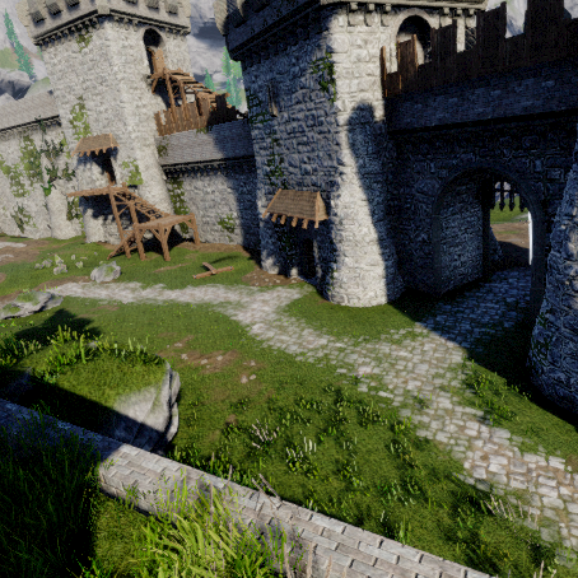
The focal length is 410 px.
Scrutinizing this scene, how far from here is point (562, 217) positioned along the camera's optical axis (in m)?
11.4

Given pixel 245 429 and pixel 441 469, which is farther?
pixel 245 429

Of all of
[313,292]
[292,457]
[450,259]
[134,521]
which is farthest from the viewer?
[313,292]

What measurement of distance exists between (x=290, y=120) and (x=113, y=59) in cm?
2211

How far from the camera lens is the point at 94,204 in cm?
4253

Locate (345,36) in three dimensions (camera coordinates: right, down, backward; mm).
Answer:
(2529, -11286, -17494)

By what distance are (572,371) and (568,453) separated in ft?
8.02

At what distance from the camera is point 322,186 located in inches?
839

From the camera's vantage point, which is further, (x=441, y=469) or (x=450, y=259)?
(x=450, y=259)

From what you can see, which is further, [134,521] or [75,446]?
[75,446]

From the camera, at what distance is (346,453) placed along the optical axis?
467 inches

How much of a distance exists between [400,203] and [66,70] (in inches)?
1373

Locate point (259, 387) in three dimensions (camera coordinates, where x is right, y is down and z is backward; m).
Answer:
(-1.12, 3.66, -15.57)

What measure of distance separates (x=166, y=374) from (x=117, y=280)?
22788 mm

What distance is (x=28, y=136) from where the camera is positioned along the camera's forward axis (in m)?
48.3

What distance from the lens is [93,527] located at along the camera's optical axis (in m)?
4.74

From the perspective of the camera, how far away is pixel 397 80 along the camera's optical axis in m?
18.1

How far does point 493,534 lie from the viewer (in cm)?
911

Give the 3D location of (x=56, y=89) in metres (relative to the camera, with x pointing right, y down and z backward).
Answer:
(-22.55, -19.42, -38.79)

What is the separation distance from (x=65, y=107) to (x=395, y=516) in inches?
1751

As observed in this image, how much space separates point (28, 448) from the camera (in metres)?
6.41

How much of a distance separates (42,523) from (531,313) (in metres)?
17.6

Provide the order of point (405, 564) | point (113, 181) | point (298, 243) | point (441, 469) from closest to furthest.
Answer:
point (405, 564), point (441, 469), point (298, 243), point (113, 181)
